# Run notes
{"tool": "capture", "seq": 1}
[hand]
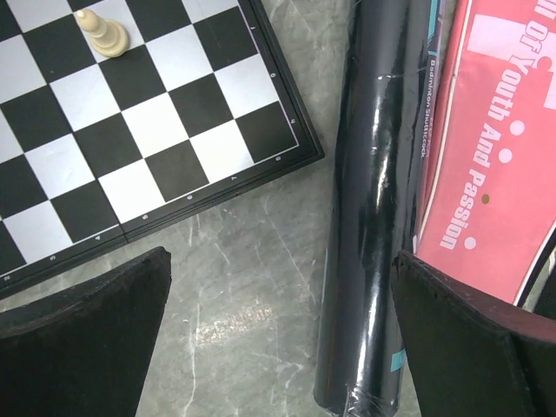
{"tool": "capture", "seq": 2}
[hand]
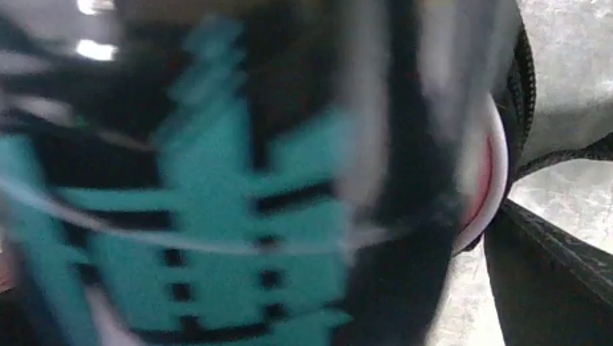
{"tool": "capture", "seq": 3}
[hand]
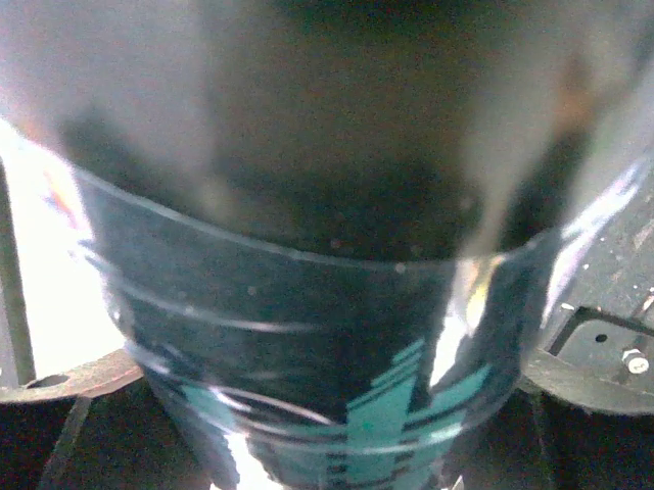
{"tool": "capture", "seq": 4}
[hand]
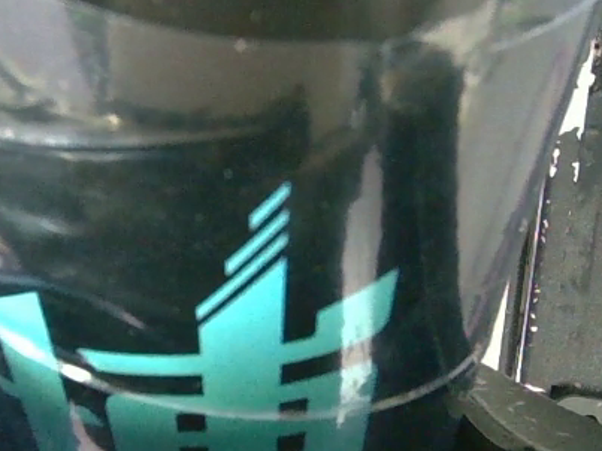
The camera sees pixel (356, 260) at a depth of 6.0 cm.
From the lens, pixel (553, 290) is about 26.9 cm away.
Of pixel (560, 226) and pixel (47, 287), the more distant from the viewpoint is pixel (560, 226).
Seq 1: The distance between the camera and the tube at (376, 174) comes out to 24.2 cm.
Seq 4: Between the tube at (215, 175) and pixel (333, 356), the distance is 2.2 cm.
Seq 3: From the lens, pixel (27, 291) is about 27.7 cm away.
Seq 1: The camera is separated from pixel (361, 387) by 25.9 cm.
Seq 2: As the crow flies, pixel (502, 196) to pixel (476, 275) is 5.7 cm.
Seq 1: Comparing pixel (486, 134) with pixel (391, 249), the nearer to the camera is pixel (391, 249).
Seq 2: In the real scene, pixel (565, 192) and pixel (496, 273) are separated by 3.9 cm, point to point.
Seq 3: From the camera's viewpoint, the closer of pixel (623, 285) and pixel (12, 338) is pixel (623, 285).
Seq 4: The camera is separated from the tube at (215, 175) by 5.4 cm.
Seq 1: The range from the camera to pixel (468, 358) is 8.0 cm.
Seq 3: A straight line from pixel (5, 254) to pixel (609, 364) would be 33.7 cm long.
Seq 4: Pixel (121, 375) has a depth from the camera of 6.3 cm.
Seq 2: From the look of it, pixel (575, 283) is 8.9 cm from the camera.
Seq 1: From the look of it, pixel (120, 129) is 27.1 cm from the camera.
